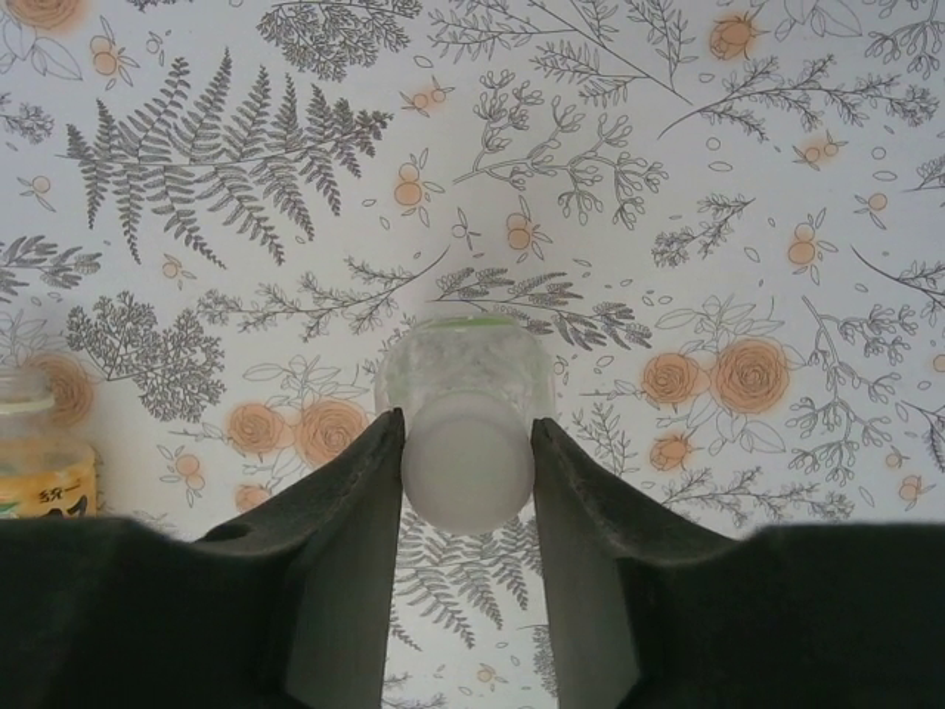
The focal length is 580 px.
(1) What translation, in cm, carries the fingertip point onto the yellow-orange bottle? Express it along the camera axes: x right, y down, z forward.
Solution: (-19.5, 3.3, 11.5)
